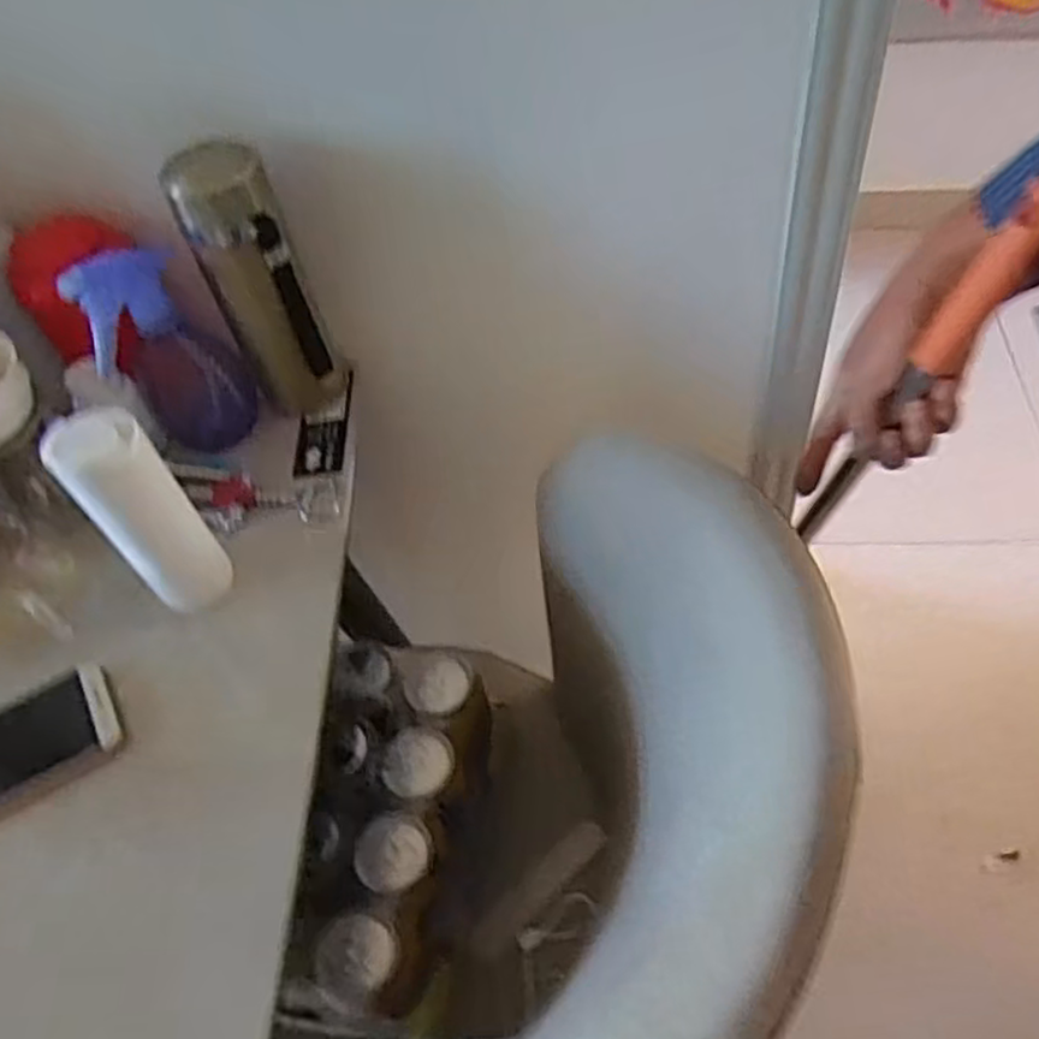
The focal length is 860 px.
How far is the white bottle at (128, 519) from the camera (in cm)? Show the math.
Opposite edges: (63, 417), (217, 603)
Physical size ≈ 15.8 cm
Size in pixels = √((217 − 63)² + (603 − 417)²) = 241 px
Distance from the camera = focal length × physical size ÷ size in pixels = 860 × 15.8 ÷ 241 = 56.4 cm
